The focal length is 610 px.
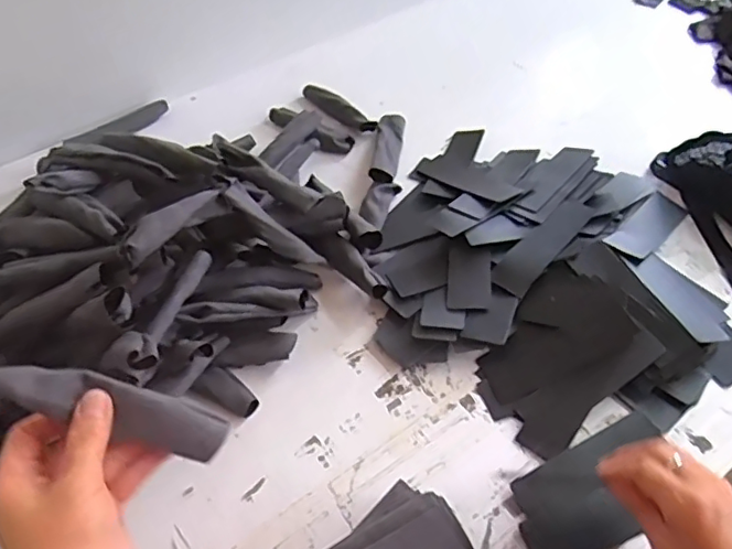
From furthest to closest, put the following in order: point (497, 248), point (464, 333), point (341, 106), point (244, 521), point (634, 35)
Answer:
point (634, 35) > point (341, 106) > point (497, 248) > point (464, 333) > point (244, 521)

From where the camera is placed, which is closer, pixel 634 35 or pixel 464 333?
pixel 464 333

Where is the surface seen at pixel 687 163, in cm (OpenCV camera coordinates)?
(40.6, -14.0, 75.4)

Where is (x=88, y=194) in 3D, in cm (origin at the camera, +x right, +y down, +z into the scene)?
(-27.8, -8.0, 63.5)

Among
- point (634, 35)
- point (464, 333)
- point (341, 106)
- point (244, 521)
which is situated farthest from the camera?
point (634, 35)

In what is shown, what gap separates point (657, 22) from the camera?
3.435ft

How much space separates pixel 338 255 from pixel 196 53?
1.851 ft

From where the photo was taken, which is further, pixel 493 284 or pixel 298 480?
pixel 493 284

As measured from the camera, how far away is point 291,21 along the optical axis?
111.7cm

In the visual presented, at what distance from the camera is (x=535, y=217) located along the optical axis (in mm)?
703

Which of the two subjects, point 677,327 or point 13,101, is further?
point 13,101

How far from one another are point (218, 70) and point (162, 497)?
2.491 feet

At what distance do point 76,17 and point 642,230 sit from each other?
0.865m

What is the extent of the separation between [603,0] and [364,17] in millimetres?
432

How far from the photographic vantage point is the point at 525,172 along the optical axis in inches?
30.72

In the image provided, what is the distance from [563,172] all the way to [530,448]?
364 mm

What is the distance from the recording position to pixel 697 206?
734 mm

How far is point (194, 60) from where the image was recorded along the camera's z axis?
1.049m

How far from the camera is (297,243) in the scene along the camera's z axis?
2.186 feet

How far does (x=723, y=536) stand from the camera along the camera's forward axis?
1.243ft

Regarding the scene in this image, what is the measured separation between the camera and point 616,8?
42.26 inches

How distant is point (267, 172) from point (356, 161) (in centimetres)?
18.5

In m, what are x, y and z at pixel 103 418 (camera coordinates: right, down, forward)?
(-0.156, 0.086, 0.376)
